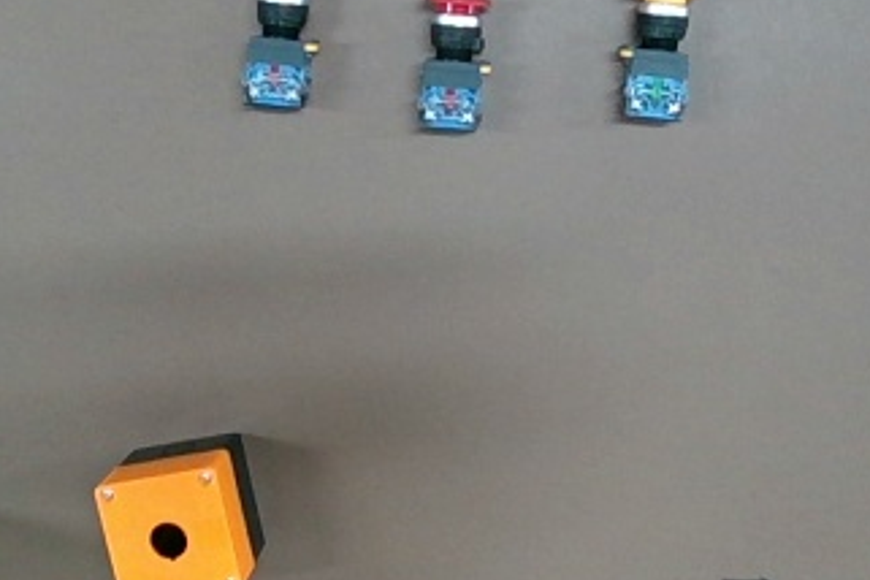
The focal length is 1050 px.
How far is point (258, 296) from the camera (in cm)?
64.2
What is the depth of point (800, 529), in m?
0.66
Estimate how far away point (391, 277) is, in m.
0.64
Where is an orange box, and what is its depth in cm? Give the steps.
Pixel: (182, 529)
Endpoints: (106, 540), (255, 508)
Apparent span = sqrt((255 - 106)^2 + (540 - 508)^2) = 152 px
Physical span: about 8.5 cm
Depth = focal length * physical span / apparent span = 1050 * 8.5 / 152 = 58.7 cm
